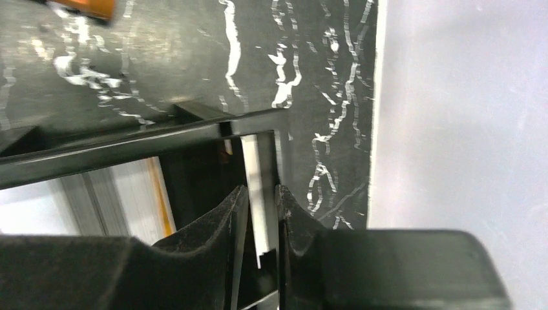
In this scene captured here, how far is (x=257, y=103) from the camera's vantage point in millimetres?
217

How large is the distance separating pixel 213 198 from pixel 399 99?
0.237 meters

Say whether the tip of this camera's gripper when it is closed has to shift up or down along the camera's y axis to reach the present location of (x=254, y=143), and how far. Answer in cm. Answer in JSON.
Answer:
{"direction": "up", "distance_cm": 2.5}

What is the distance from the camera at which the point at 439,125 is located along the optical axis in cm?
27.2

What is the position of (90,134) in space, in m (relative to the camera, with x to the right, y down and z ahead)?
(-0.110, -0.014, 0.167)

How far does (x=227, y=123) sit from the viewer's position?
0.399 ft

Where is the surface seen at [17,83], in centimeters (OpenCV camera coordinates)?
(-13.5, -3.9, 14.5)

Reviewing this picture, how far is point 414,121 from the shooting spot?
0.296m

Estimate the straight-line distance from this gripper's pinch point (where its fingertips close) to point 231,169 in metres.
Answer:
0.020

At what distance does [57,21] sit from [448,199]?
13.31 inches

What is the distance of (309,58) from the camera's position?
23.0 cm

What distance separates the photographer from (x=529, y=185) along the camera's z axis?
21.7cm

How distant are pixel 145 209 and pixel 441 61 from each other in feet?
0.914

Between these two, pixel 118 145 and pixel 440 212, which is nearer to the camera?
pixel 118 145

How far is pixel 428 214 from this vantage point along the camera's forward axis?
303 mm

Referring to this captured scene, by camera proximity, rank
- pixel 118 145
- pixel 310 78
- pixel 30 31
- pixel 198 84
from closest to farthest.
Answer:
pixel 118 145 → pixel 30 31 → pixel 198 84 → pixel 310 78

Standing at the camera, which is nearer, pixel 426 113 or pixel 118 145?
pixel 118 145

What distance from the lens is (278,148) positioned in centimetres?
14.0

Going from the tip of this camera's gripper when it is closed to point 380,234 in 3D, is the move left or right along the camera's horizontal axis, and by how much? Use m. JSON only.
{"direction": "right", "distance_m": 0.021}

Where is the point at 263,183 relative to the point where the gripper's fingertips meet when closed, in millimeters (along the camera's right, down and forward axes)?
(2, -4, -2)

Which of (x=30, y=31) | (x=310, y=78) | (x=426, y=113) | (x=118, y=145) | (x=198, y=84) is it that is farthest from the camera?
(x=426, y=113)

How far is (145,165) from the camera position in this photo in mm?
168

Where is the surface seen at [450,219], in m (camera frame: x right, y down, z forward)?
(0.178, 0.062, 0.281)

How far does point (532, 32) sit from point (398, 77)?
0.116m

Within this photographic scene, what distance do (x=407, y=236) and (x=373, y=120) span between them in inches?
10.72

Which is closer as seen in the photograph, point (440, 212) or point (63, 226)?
point (63, 226)

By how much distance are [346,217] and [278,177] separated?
0.619ft
